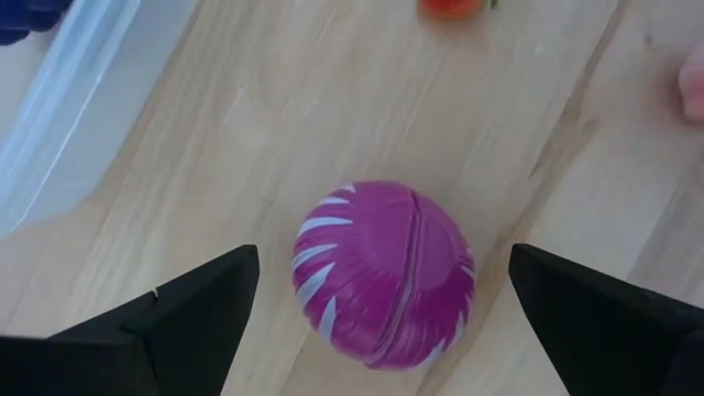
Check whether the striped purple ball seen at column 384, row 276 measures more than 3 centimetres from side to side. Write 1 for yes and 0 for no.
1
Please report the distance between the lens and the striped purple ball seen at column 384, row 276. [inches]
About 4 inches from the camera.
